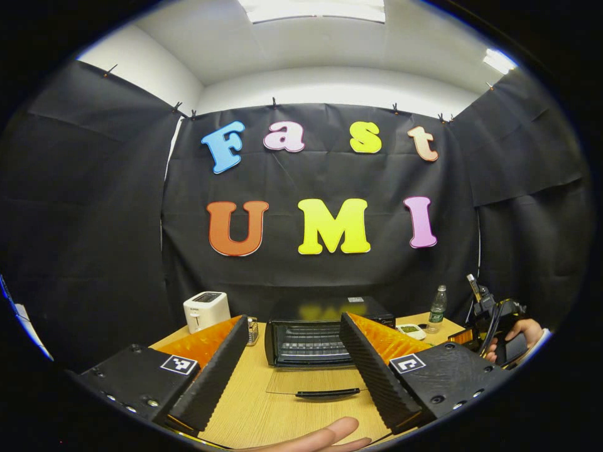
Is point <168, 141> more remote from the camera than point <214, 111>? Format: JSON
=> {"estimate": false}
Is point <173, 248> more remote from the camera than point <323, 126>? Format: JSON
=> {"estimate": false}
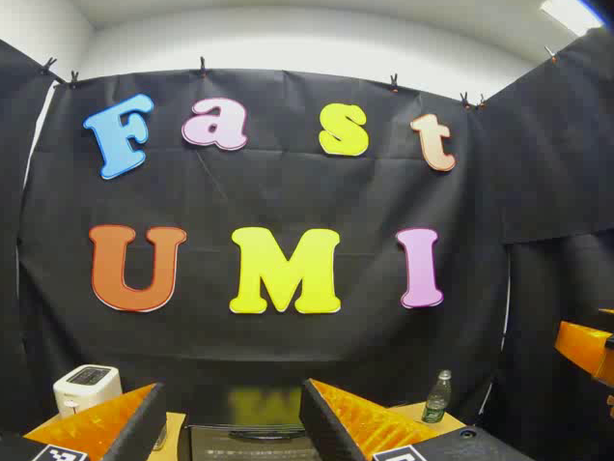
Is the white toaster at <88, 387> more remote from the camera than point <150, 218>? Format: JSON
=> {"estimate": false}
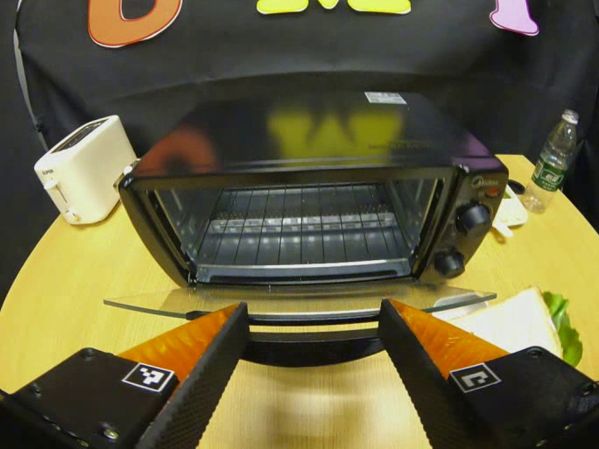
Is point <321, 397> more remote from the camera than the electric oven at <322, 181>? Format: JSON
=> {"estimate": true}
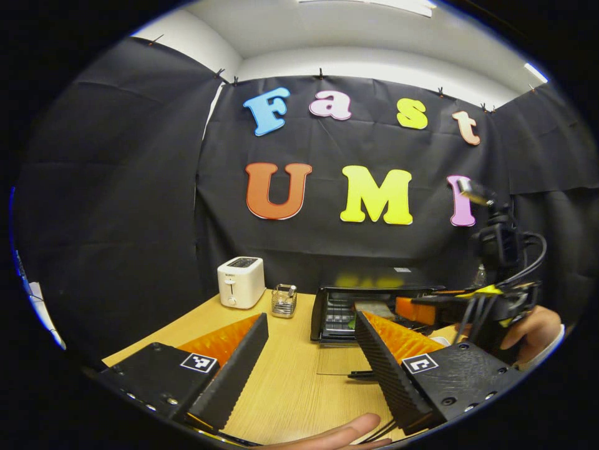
Is point <253, 105> more remote from the camera than the oven at <331, 294>? Format: JSON
=> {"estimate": true}
